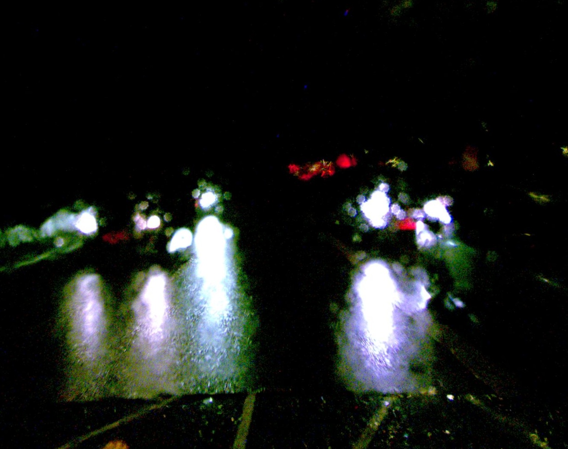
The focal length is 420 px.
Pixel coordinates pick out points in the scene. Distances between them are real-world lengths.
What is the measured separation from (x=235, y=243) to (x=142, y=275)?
143 inches

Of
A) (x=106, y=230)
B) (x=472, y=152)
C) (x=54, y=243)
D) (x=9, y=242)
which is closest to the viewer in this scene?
(x=106, y=230)

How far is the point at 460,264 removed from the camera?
14.8 ft

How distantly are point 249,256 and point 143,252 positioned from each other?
2299mm

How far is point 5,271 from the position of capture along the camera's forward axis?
764cm

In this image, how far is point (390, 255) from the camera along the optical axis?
350 inches

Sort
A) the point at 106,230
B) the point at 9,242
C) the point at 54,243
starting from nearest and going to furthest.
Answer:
the point at 106,230, the point at 9,242, the point at 54,243

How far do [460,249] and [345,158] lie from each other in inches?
1070

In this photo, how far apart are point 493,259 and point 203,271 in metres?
5.19

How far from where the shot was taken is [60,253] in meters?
9.58

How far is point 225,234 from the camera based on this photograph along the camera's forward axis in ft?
42.1

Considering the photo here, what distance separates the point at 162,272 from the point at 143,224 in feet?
3.92

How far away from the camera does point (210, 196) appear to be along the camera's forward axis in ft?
64.4

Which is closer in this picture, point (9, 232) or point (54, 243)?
point (9, 232)

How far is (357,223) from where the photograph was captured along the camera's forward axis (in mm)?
9199

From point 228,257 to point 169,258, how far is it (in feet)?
4.25

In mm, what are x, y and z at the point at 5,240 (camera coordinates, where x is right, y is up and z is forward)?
(-6314, -386, 9106)

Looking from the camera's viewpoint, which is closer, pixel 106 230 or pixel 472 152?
pixel 106 230

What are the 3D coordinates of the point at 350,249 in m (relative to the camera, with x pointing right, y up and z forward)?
(1.46, -0.55, 9.55)

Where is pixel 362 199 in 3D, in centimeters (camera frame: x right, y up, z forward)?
(182, 60, 991)

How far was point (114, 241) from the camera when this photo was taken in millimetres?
8097

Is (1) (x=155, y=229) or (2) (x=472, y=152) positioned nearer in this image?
(1) (x=155, y=229)

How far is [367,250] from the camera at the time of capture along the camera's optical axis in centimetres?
950
